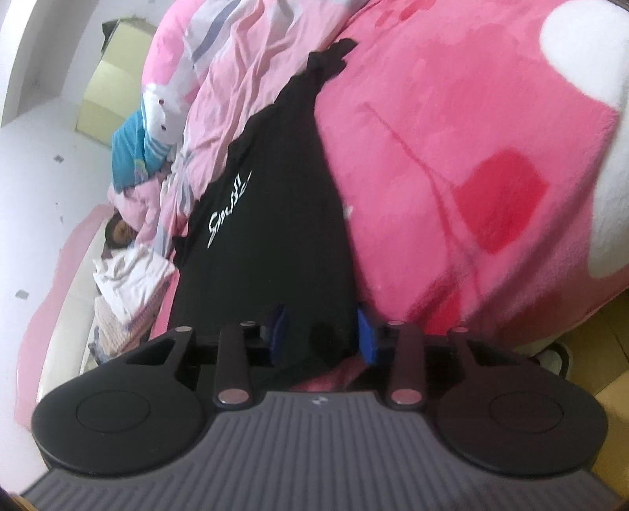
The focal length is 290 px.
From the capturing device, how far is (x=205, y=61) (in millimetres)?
720

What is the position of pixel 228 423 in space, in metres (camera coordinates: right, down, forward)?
(-0.018, 0.036, 0.048)

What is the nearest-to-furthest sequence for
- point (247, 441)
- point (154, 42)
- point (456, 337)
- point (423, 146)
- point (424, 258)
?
point (247, 441) → point (456, 337) → point (424, 258) → point (423, 146) → point (154, 42)

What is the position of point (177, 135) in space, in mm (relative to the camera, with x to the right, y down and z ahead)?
(-498, -378, 900)

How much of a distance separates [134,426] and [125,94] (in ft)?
8.382

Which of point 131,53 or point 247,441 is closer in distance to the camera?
point 247,441

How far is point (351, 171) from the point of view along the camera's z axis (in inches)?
8.41

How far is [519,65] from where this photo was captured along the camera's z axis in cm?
11.8

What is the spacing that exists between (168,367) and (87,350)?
147.0cm

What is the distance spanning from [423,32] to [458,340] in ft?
0.922

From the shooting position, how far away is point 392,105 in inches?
8.16

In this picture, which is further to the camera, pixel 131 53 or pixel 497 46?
pixel 131 53

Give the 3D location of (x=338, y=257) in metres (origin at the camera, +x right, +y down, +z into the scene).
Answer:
(0.012, 0.009, 0.178)

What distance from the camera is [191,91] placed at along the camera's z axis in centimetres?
79.5

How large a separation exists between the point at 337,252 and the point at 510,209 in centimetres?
10.5

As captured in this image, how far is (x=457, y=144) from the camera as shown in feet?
0.466

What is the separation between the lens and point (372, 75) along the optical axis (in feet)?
0.854

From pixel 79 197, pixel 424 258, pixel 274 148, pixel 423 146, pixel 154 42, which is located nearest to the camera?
pixel 424 258

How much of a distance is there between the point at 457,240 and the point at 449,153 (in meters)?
0.053

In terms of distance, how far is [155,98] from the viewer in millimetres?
787

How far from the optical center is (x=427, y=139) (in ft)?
0.535

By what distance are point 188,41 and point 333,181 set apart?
0.830 metres

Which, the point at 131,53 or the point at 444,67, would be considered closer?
the point at 444,67
